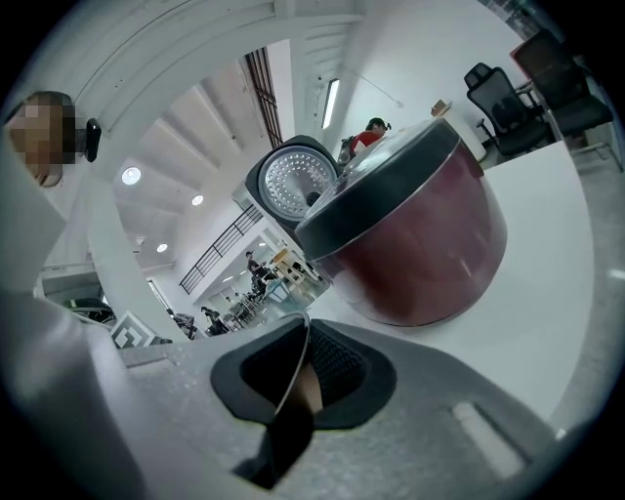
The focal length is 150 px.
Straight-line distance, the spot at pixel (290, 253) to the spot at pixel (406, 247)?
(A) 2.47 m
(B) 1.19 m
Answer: A
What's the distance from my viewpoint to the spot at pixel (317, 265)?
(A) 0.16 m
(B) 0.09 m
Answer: A
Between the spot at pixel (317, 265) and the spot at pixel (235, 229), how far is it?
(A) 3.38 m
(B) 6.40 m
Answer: B
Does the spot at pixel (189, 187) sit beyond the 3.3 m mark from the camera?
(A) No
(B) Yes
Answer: B
